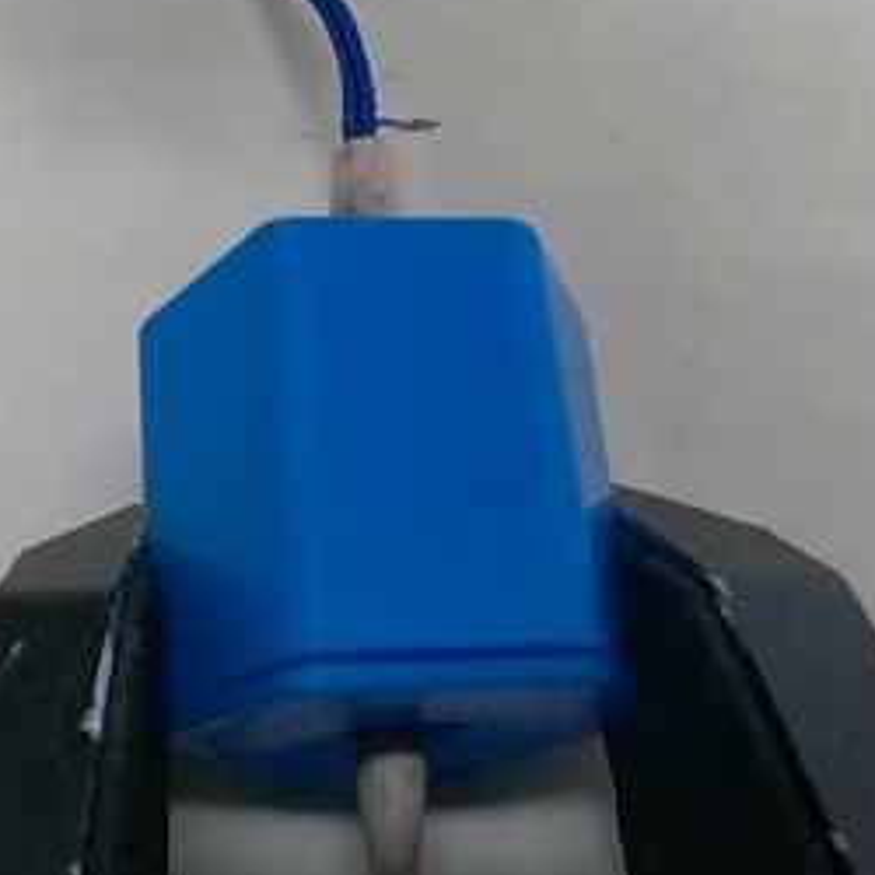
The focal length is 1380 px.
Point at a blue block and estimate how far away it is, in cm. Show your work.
Pixel: (379, 519)
Opposite edges: (357, 221), (397, 723)
Span in the image = √((397 − 357)² + (723 − 221)²) = 504 px
True span ≈ 3.1 cm
Distance from the camera = focal length × true span ÷ span in the image = 1380 × 3.1 ÷ 504 = 8.5 cm
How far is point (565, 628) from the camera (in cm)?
7.6
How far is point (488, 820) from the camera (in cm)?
9.5
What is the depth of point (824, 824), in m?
0.061
